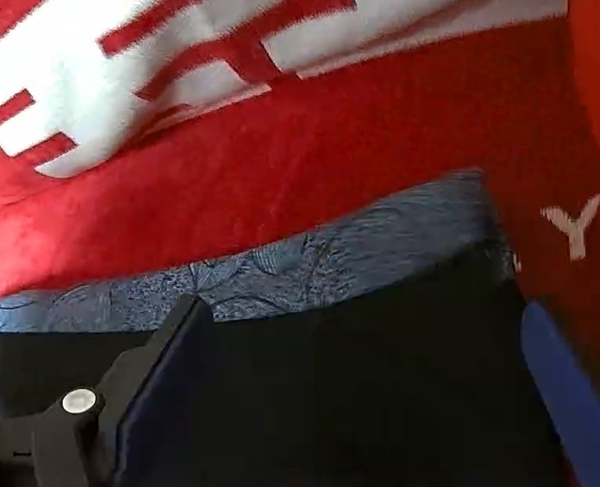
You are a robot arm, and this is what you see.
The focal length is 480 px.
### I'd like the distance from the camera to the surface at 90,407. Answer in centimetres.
7.4 cm

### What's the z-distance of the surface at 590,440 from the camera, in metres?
0.068 m

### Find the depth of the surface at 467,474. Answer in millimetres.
143 mm

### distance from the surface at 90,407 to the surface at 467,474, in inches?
4.8 in

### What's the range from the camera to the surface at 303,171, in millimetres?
230 mm

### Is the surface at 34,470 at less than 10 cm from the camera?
yes

